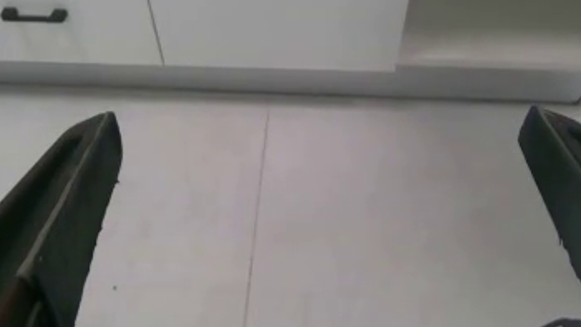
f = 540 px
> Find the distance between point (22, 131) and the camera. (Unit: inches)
37.5in.
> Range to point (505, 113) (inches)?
39.3in.
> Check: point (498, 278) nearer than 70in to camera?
Yes.
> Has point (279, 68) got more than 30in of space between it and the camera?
Yes.
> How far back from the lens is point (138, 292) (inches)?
30.2in.
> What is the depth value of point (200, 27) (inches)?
33.4in.
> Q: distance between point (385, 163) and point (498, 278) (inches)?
10.0in.
